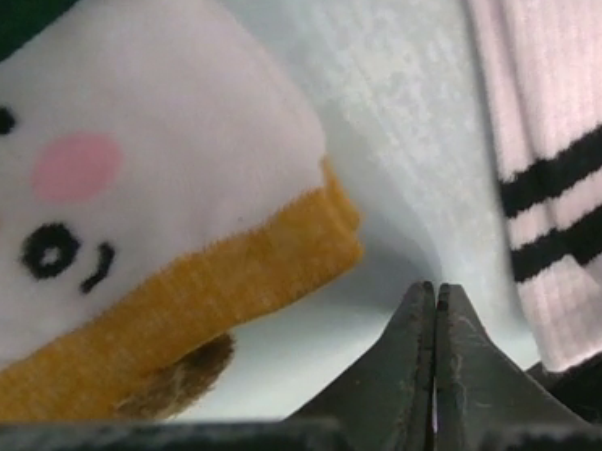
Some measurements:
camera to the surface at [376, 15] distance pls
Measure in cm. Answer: 11.9 cm
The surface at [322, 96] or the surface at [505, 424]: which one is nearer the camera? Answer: the surface at [505, 424]
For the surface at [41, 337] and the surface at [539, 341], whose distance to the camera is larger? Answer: the surface at [539, 341]
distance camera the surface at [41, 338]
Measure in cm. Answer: 10.7 cm
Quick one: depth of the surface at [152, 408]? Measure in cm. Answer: 11.8 cm
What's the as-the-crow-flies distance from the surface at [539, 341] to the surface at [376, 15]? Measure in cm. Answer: 8.6 cm
